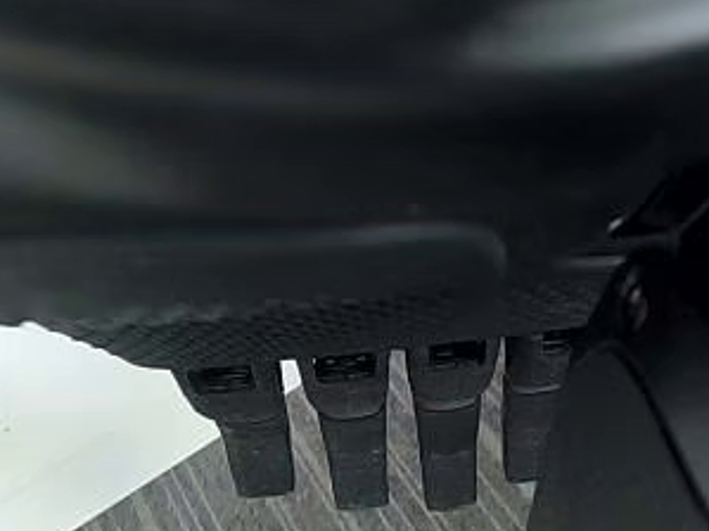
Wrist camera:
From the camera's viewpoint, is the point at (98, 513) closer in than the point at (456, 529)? no
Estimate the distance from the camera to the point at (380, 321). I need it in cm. approx. 9.0 centimetres
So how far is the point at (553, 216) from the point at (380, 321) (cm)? approx. 3.3 centimetres
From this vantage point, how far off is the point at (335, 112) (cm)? approx. 5.3 centimetres
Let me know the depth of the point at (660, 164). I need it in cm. approx. 5.6 centimetres
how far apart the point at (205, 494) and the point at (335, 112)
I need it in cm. approx. 66.7 centimetres
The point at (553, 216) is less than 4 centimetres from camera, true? no
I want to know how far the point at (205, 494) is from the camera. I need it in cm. approx. 66.7 centimetres
